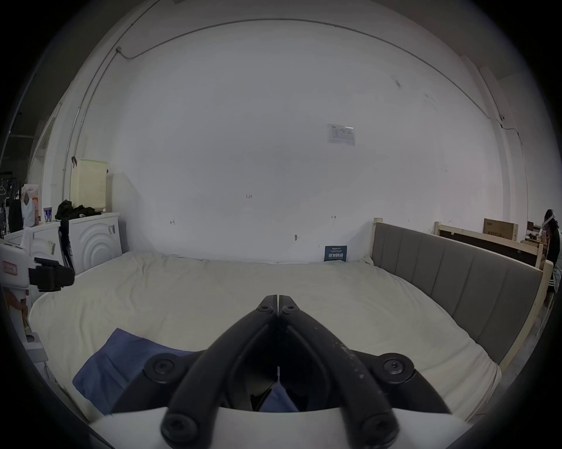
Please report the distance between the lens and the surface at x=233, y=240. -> It's about 118.2 centimetres away.
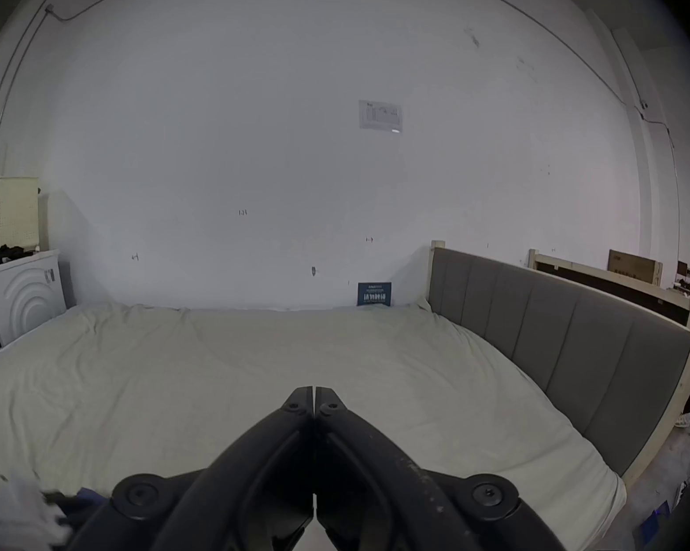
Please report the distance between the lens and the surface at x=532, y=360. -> It's about 53.6 centimetres away.
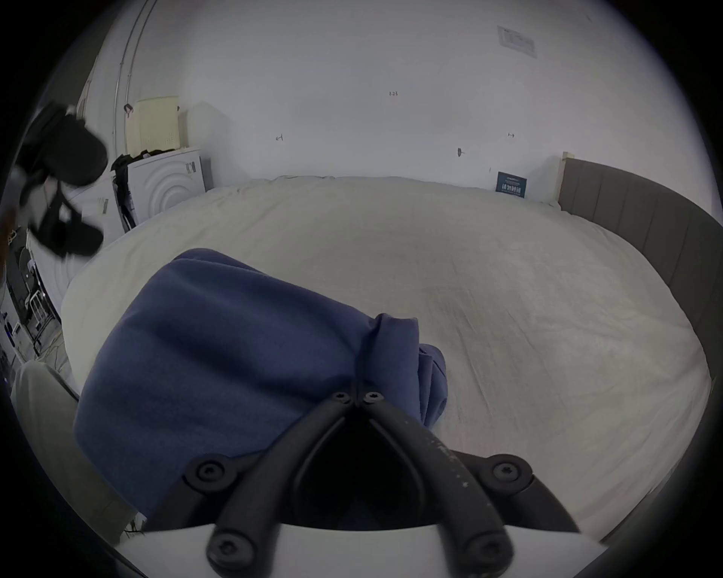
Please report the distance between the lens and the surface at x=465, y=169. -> It's about 89.5 centimetres away.
